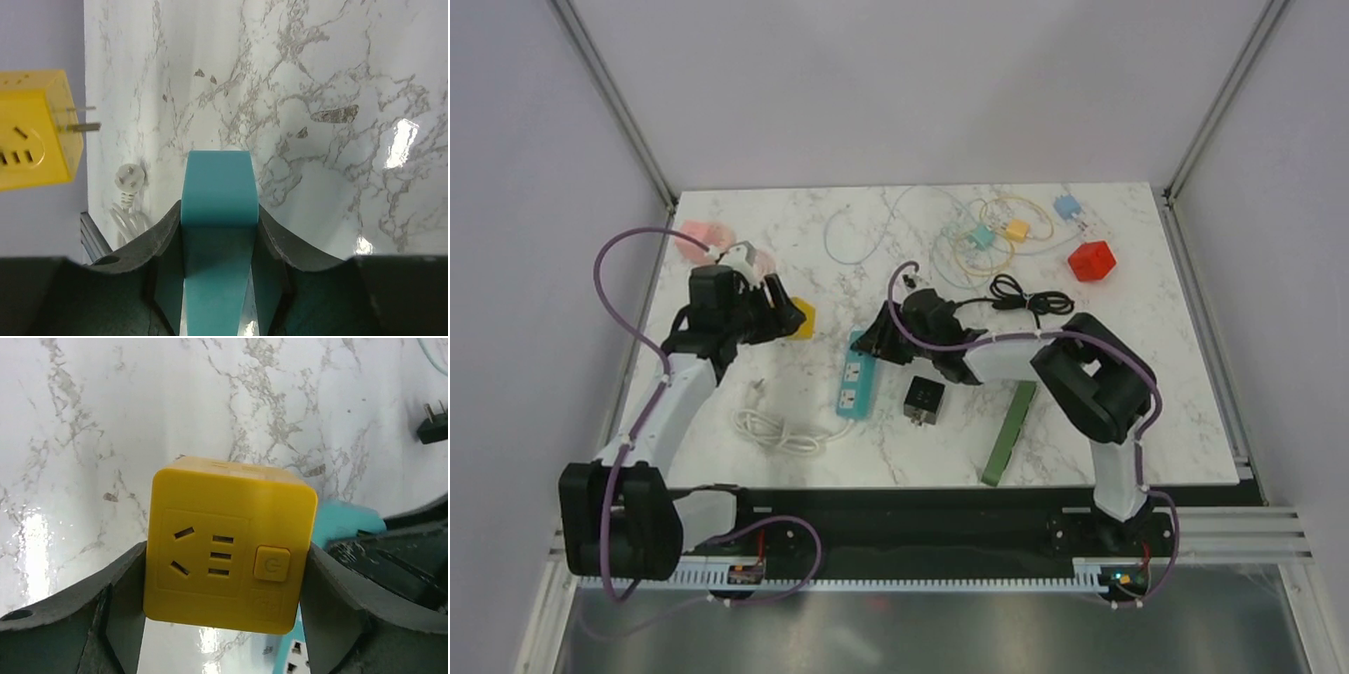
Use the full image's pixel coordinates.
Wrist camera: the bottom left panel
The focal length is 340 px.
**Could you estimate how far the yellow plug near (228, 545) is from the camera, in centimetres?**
12.0 cm

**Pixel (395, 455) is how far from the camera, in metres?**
0.355 m

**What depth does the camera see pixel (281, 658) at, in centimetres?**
27.9 cm

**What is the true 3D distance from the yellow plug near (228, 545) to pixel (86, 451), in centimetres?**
17.0 cm

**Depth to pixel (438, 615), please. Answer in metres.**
0.073 m

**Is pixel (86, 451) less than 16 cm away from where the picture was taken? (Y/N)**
N

